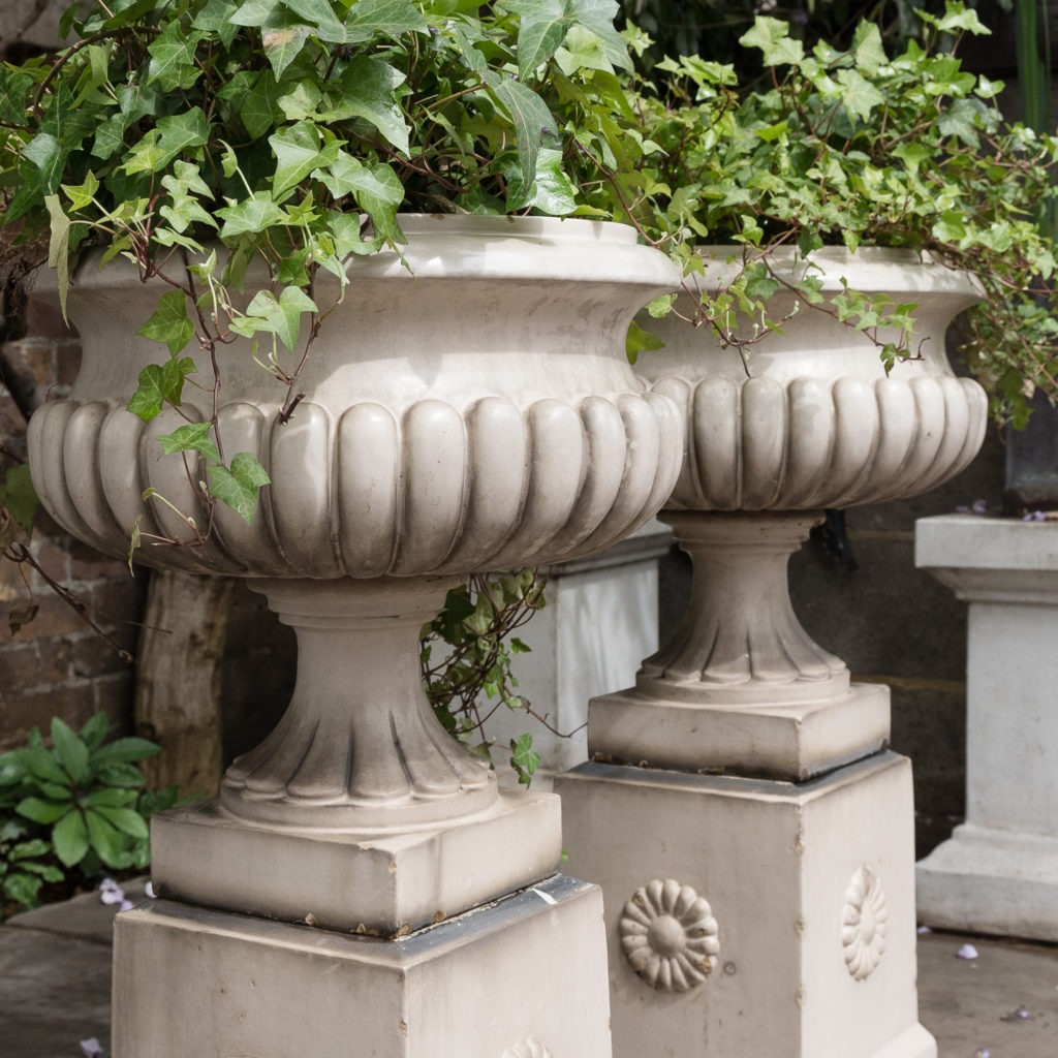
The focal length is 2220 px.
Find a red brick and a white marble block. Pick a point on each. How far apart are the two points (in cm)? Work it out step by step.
Red brick: at (47, 617), depth ≈ 339.2 cm
White marble block: at (584, 646), depth ≈ 322.2 cm
Gap in the image plane ≈ 81.7 cm
Depth gap = 339.2 − 322.2 = 17.0 cm
Straight-line distance = √(gap in the image plane² + depth gap²) = √(81.7² + 17.0²) = 83.4 cm
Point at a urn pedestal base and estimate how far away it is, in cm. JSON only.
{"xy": [354, 867], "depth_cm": 190.4}
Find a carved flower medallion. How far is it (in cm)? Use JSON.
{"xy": [670, 935], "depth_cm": 242.8}
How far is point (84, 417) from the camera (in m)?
1.89
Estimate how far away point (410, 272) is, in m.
1.80
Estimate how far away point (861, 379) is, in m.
2.34
